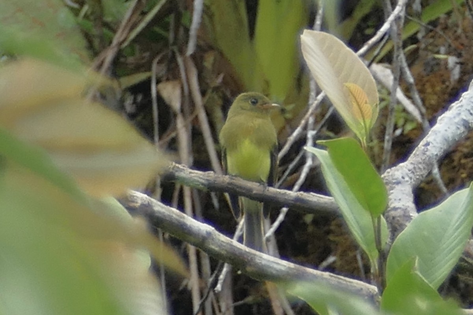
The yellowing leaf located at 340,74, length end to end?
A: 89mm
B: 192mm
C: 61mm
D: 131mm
A
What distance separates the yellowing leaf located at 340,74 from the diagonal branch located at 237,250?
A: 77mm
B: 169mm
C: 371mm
B
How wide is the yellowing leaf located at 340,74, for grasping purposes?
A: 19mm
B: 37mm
B
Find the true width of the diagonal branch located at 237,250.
17mm
